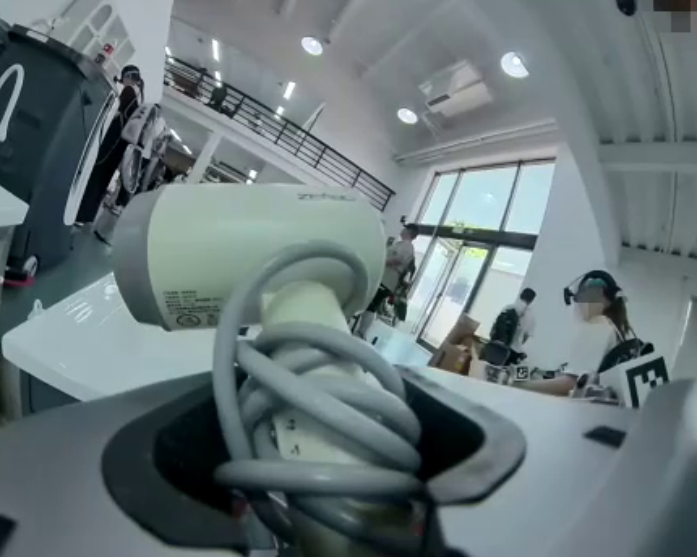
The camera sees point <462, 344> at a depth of 3.660 m.
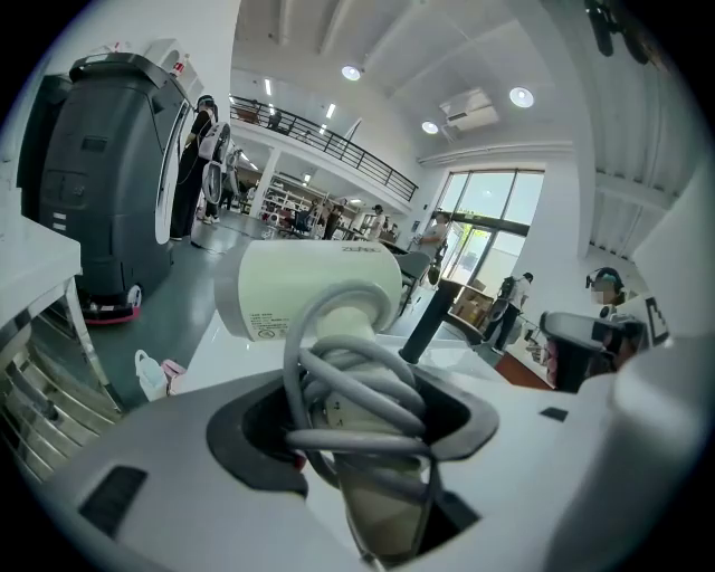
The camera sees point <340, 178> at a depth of 5.173 m.
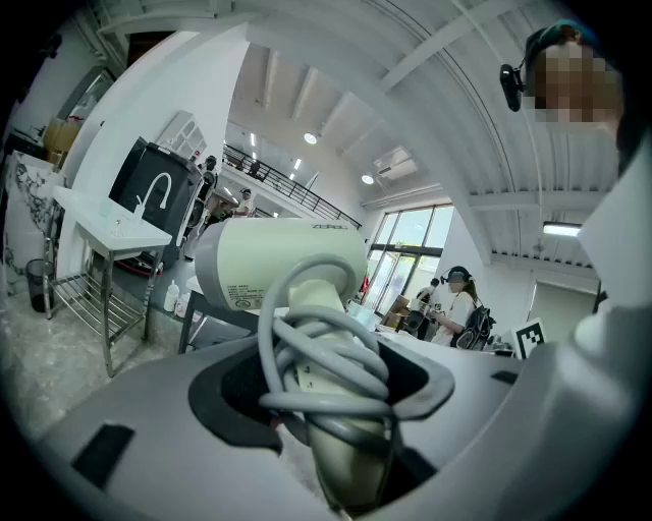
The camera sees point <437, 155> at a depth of 1.306 m.
